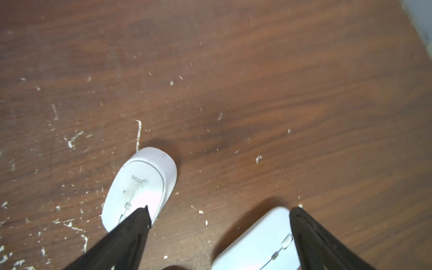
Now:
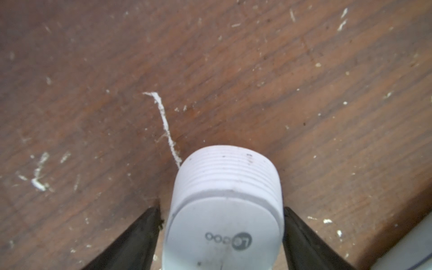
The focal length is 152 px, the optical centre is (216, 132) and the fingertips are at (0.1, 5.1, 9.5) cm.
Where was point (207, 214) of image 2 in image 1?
[135, 167]
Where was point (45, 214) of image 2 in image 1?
[63, 160]
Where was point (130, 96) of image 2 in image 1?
[129, 119]
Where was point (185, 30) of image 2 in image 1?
[160, 103]
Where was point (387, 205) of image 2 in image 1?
[234, 212]
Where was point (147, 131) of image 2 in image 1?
[130, 135]
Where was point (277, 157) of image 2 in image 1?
[183, 165]
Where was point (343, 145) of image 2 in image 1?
[214, 169]
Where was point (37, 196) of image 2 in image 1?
[65, 150]
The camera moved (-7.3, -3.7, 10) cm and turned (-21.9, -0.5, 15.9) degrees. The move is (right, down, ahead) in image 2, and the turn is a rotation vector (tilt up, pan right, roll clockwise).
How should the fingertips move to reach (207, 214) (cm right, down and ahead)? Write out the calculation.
Same point in image 1: (135, 167)
Lens distortion: small
Without the rotation = (135, 167) rotated by (21.9, 0.5, -15.9) degrees = (144, 129)
Disparity in y = 129 - 214 = -85 px
Pixels from centre = 129 - 132 = -3 px
Depth = (focal length * move down - pixels from centre * move ahead) / disparity = (152 * (-3.7) - (-3) * 10) / (-85) = (-562.4 - (-30)) / (-85) = -532.4 / (-85) = 6.3 cm
Right of the camera: about -0.4 cm
Down from the camera: about 3.2 cm
Offset = (right, down, depth) - fingertips = (-0.4, 3.2, 6.3) - (0.1, 5.1, 9.5) = (-0.5, -1.9, -3.2) cm
Between the fingers? no
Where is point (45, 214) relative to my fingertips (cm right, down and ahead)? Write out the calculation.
Same point in image 1: (63, 160)
Lens distortion: small
Without the rotation = (63, 160) rotated by (21.9, 0.5, -15.9) degrees = (78, 141)
Disparity in y = 141 - 214 = -73 px
Pixels from centre = 141 - 132 = 9 px
Depth = (focal length * move down - pixels from centre * move ahead) / disparity = (152 * (-3.7) - 9 * 10) / (-73) = (-562.4 - 90) / (-73) = -652.4 / (-73) = 8.9 cm
Right of the camera: about -10.1 cm
Down from the camera: about 4.5 cm
Offset = (right, down, depth) - fingertips = (-10.1, 4.5, 8.9) - (0.1, 5.1, 9.5) = (-10.2, -0.6, -0.6) cm
Between the fingers? no
